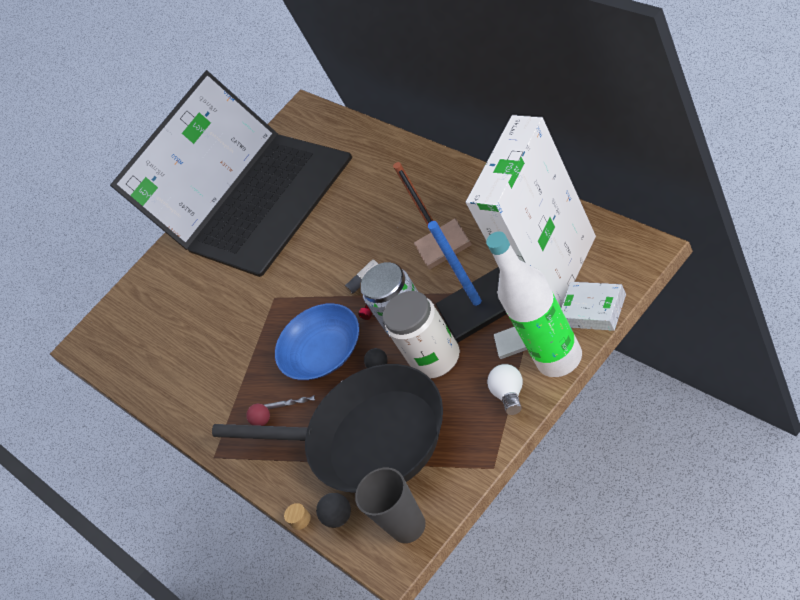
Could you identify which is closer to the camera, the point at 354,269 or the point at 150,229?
the point at 354,269

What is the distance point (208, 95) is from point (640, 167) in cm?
91.8

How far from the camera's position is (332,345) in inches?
93.83

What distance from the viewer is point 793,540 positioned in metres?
2.605

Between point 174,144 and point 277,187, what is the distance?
0.221 m

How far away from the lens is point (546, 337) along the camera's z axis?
81.94 inches

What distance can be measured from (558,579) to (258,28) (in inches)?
89.58

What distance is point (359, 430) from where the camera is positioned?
224.4 cm

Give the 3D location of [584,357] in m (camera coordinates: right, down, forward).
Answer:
(0.291, 0.091, 2.160)

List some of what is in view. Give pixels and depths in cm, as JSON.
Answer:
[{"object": "bottle", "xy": [534, 311], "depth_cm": 203.5}, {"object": "tile", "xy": [509, 343], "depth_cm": 222.6}]

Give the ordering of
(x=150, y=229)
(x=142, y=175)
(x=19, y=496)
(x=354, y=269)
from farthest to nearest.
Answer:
(x=150, y=229) → (x=19, y=496) → (x=142, y=175) → (x=354, y=269)

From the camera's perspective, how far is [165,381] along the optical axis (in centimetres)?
249.9

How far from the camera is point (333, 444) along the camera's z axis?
2247 mm

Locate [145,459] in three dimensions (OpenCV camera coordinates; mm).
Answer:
(-632, 396, 3400)

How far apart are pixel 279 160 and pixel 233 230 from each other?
0.183 metres

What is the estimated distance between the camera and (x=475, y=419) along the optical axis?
2170 mm

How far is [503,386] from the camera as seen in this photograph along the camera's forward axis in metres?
2.128

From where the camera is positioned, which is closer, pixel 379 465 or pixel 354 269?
pixel 379 465
